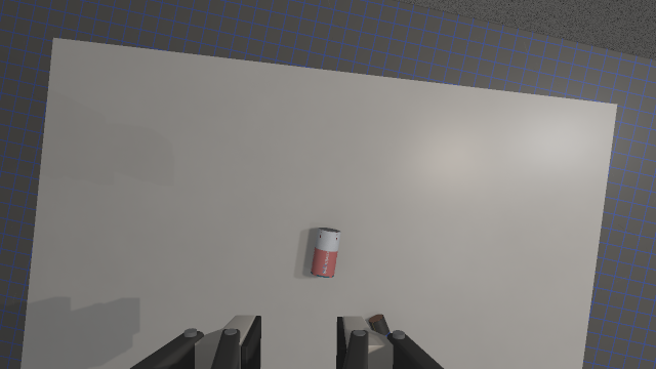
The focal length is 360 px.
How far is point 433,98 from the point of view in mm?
407

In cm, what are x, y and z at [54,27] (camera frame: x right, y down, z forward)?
(-30.5, -17.6, 40.4)

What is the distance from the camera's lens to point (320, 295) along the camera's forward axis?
0.41 meters

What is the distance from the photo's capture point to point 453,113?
40.8 cm

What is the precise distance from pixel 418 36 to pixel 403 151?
0.13 meters

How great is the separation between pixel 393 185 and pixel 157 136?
0.889 ft

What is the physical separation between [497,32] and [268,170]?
0.30 m

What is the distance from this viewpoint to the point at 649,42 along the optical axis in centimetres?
129.0

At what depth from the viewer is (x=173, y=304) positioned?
411 millimetres

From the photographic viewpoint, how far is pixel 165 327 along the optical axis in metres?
0.41

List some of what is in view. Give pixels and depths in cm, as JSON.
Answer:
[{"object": "battery", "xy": [325, 252], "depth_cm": 38.4}]

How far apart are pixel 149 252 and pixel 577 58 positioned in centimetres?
53.1

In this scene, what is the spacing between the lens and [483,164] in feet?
1.34

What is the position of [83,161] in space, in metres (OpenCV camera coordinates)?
(-0.275, -0.026, 0.407)

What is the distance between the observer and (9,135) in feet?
1.33
